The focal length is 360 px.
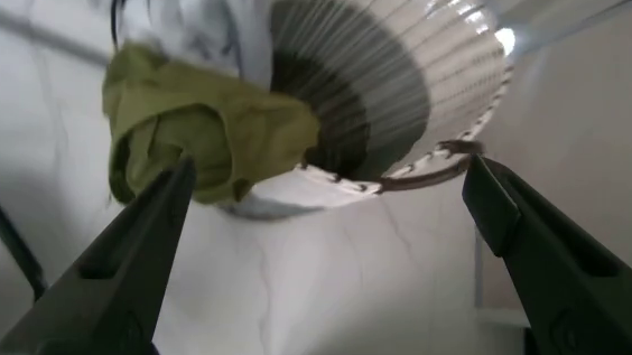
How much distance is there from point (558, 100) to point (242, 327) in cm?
102.5

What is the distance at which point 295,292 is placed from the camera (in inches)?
31.37

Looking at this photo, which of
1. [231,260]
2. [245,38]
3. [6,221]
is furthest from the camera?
[231,260]

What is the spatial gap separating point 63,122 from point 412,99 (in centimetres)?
65.8

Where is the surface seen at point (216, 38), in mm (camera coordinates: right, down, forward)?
(-97, -136, 349)

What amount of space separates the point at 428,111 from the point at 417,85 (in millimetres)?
58

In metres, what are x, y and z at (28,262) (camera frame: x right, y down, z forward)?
(-0.484, 0.144, 0.585)

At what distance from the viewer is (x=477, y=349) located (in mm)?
1012

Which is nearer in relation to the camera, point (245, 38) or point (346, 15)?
point (245, 38)

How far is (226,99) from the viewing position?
26.6 centimetres

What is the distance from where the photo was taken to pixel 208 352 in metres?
0.691

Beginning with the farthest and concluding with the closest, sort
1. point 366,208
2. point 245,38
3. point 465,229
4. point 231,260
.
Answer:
point 465,229, point 366,208, point 231,260, point 245,38

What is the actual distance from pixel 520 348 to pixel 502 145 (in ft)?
2.016

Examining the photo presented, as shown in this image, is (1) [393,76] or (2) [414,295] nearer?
(1) [393,76]

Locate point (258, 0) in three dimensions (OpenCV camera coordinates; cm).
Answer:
(-5.4, -16.4, 33.1)

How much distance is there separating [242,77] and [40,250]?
1.627ft

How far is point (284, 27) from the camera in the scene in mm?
633

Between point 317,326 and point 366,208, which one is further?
point 366,208

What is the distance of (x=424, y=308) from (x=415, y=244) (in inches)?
6.53

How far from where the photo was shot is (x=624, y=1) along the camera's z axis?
1.002 m

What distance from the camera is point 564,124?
0.991m

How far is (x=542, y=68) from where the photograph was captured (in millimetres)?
1094

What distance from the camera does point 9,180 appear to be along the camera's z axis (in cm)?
59.4
